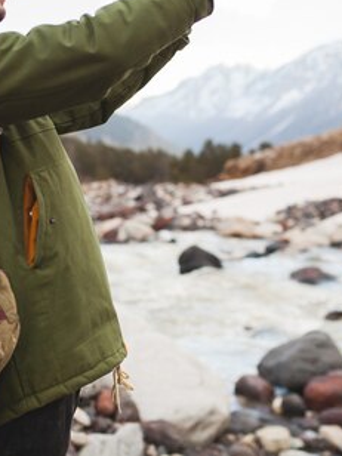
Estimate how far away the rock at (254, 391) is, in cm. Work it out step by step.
Edge pixels: (234, 389), (274, 390)
True size ≈ 30.9 cm
Size in pixels = sqrt((274 - 234)^2 + (390 - 389)^2) = 40 px
Focal length ≈ 610 px
Depth = focal length * true size / size in pixels = 610 * 30.9 / 40 = 471.2 cm
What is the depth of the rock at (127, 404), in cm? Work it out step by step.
Edge pixels: (123, 391), (123, 422)
True size ≈ 20.8 cm
Size in pixels = 422 - 391 = 31 px
Depth = focal length * true size / size in pixels = 610 * 20.8 / 31 = 409.3 cm
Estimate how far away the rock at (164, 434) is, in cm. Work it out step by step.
Edge pixels: (142, 425), (186, 444)
True size ≈ 28.9 cm
Size in pixels = sqrt((186 - 142)^2 + (444 - 425)^2) = 48 px
Depth = focal length * true size / size in pixels = 610 * 28.9 / 48 = 367.3 cm
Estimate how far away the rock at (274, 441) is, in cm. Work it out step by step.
Edge pixels: (256, 439), (293, 439)
True size ≈ 22.7 cm
Size in pixels = 293 - 256 = 37 px
Depth = focal length * true size / size in pixels = 610 * 22.7 / 37 = 374.2 cm
